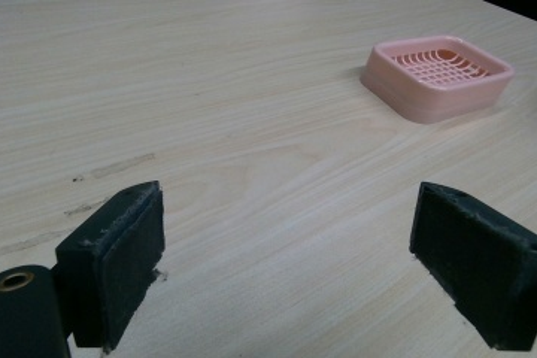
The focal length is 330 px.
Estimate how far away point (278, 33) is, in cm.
37.2
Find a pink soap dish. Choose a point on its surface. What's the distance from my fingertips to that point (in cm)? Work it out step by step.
Where the fingertips would meet: pixel (287, 200), depth ≈ 11.4 cm
Pink soap dish: pixel (437, 93), depth ≈ 26.2 cm
Ahead = object depth − fingertip depth = 26.2 − 11.4 = 14.8 cm
Right of the fingertips ≈ 13.5 cm
Down from the fingertips ≈ -7.7 cm
Straight-line distance = √(ahead² + right² + down²) = √(14.8² + 13.5² + (-7.7)²) = 21.5 cm
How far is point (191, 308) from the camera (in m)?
0.155
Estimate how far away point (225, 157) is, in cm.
22.7
